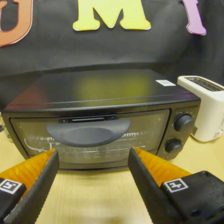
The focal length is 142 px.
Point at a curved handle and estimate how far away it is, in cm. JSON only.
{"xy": [88, 132], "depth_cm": 17.3}
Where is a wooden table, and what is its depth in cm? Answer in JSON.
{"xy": [90, 198], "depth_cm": 21.0}
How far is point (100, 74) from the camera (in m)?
0.344
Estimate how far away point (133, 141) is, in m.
0.218
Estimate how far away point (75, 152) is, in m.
0.229
